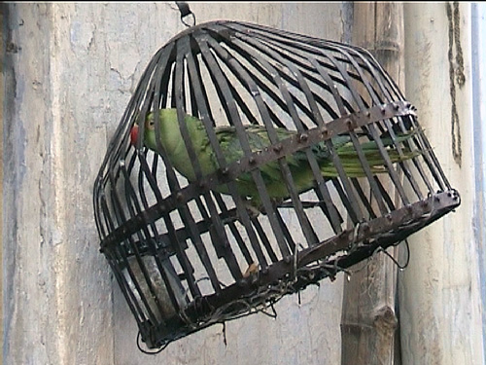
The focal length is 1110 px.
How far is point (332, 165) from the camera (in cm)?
124.2
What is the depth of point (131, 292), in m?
1.37
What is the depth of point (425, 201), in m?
1.21
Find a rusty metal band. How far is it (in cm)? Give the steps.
Location: (259, 163)
Endpoints: (101, 241), (404, 101)
Size in pixels = sqrt((404 - 101)^2 + (241 - 101)^2) = 334 px
Actual size: about 36.5 cm
Distance = focal length * actual size / size in pixels = 1110 * 36.5 / 334 = 121.3 cm
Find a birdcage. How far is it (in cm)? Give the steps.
Location: (211, 211)
Endpoints: (103, 252), (409, 103)
Size in pixels = sqrt((409 - 103)^2 + (252 - 103)^2) = 340 px
Actual size: about 39.5 cm
Distance = focal length * actual size / size in pixels = 1110 * 39.5 / 340 = 129.0 cm
